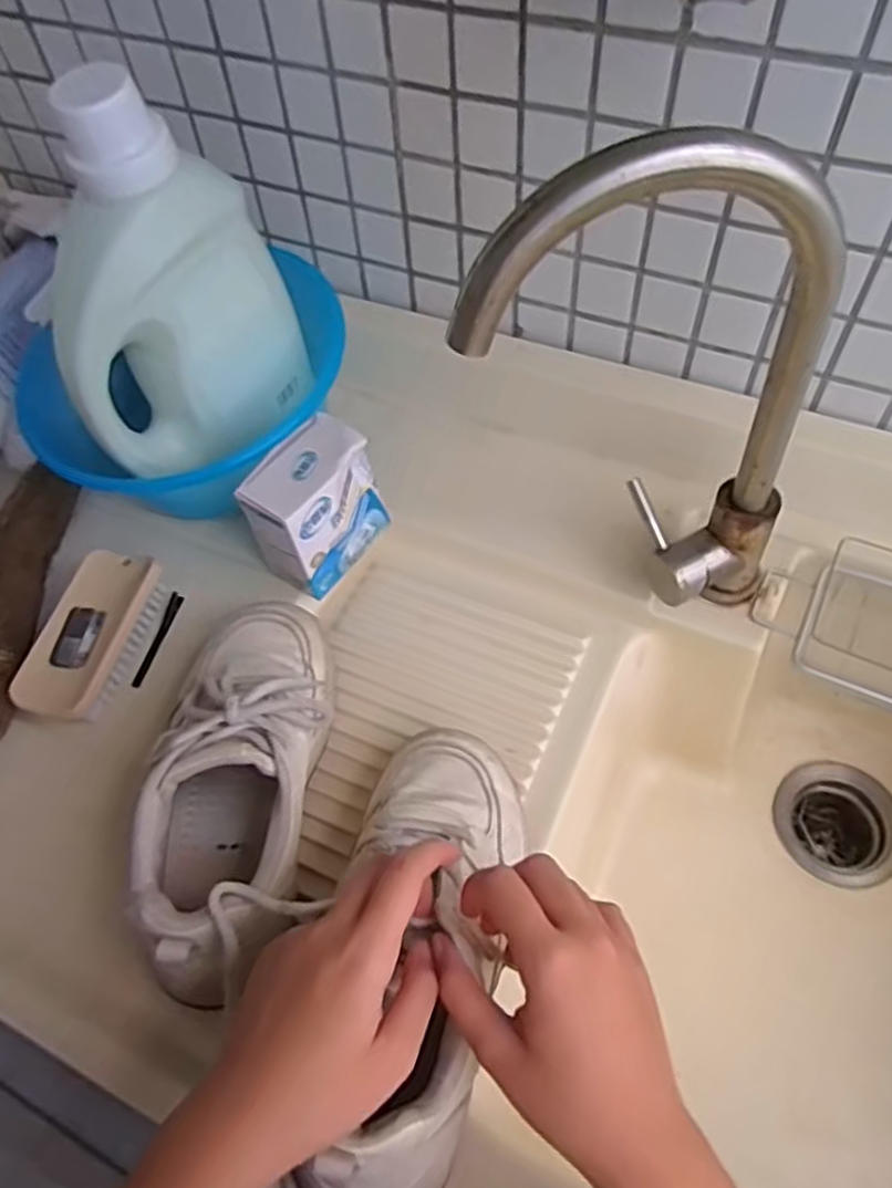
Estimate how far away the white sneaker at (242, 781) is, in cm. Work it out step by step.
Edge pixels: (253, 605), (214, 1009)
Physical size parallel to the image plane ≈ 24.5 cm
Size in pixels = √((253 − 214)² + (1009 − 605)²) = 406 px
Focal length ≈ 770 px
Depth = focal length × physical size / size in pixels = 770 × 24.5 / 406 = 46.5 cm
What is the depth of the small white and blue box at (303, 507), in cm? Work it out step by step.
Edge pixels: (365, 439), (259, 553)
Physical size parallel to the image plane ≈ 11.6 cm
Size in pixels = √((365 − 259)² + (553 − 439)²) = 156 px
Depth = focal length × physical size / size in pixels = 770 × 11.6 / 156 = 57.3 cm
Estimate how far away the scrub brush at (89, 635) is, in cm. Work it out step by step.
Edge pixels: (144, 558), (48, 718)
Physical size parallel to the image plane ≈ 13.7 cm
Size in pixels = √((144 − 48)² + (718 − 558)²) = 187 px
Depth = focal length × physical size / size in pixels = 770 × 13.7 / 187 = 56.4 cm
